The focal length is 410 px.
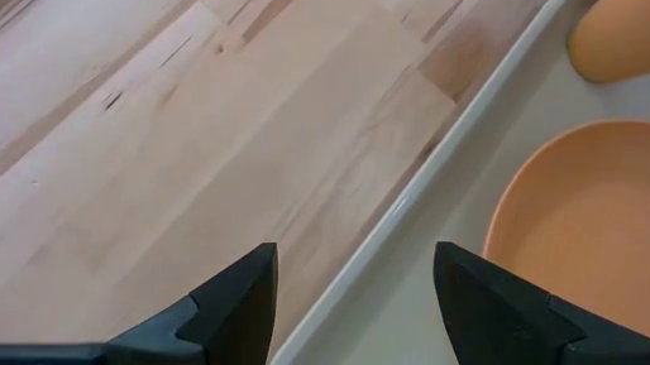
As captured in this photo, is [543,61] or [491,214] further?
[543,61]

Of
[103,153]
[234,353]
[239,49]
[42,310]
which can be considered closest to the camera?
[234,353]

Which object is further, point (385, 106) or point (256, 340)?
point (385, 106)

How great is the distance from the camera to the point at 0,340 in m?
0.209

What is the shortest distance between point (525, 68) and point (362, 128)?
0.139 m

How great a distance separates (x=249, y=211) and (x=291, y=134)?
0.185 feet

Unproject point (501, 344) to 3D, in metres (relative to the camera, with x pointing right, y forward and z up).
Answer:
(0.032, 0.074, -0.030)

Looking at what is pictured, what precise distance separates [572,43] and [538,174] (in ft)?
0.376

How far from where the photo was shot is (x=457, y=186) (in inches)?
10.92

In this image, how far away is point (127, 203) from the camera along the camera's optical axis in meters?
0.236

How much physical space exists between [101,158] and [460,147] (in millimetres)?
229

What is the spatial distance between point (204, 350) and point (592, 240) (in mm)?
307

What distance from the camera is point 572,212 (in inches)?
11.24

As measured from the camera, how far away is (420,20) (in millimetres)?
302

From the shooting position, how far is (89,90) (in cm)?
24.5

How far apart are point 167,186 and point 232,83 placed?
77 millimetres

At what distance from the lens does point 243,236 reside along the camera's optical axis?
24.5 centimetres

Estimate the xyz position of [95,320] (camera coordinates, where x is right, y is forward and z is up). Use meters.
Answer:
(-0.125, 0.220, -0.075)

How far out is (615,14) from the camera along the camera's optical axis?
27.2 cm

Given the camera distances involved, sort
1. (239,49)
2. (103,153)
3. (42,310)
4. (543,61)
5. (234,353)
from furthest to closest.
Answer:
(543,61) > (239,49) > (103,153) > (42,310) > (234,353)

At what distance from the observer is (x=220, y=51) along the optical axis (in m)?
0.267

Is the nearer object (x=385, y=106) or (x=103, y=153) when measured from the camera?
(x=103, y=153)

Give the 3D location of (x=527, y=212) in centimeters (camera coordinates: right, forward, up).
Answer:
(13.9, 27.9, -2.1)
